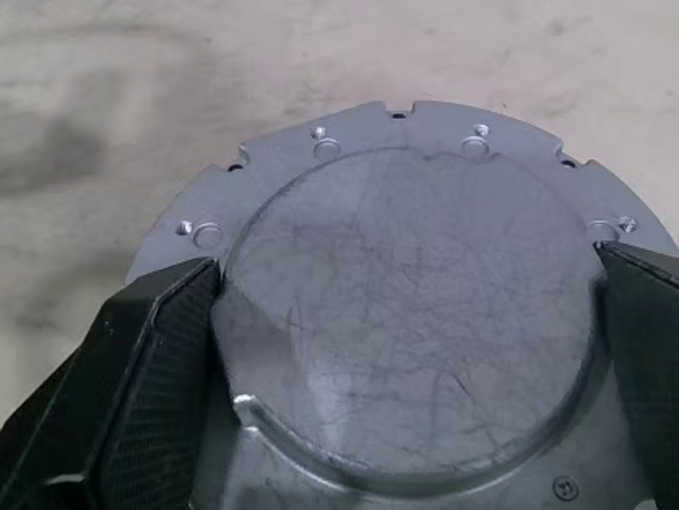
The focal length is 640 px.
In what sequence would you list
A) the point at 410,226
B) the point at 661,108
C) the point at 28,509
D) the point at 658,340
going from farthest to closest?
1. the point at 661,108
2. the point at 410,226
3. the point at 658,340
4. the point at 28,509

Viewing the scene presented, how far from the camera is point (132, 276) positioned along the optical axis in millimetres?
103

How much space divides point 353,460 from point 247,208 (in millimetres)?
46

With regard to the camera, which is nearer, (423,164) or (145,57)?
(423,164)

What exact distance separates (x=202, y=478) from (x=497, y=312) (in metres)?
0.047

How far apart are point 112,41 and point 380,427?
0.467ft

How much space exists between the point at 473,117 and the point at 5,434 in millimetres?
89

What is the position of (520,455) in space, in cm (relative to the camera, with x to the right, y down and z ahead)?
(2.4, 2.6, 8.5)

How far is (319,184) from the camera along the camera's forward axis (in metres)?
0.108

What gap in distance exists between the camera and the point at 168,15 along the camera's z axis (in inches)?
7.25

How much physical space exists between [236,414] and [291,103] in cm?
9.4

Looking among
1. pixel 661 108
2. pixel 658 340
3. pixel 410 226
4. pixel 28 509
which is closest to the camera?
pixel 28 509

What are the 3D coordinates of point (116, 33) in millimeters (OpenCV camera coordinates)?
(-63, -63, 180)

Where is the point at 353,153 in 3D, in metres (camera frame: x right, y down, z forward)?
(0.002, -0.018, 0.113)

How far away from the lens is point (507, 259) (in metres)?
0.099

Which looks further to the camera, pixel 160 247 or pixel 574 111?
pixel 574 111

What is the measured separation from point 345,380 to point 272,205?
3.3 cm

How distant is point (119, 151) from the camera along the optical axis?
15.6 centimetres

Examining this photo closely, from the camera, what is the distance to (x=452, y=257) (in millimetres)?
99

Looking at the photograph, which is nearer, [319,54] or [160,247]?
[160,247]

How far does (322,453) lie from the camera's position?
0.276 ft

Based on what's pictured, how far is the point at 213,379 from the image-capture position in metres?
0.095

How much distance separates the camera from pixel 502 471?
0.085 metres
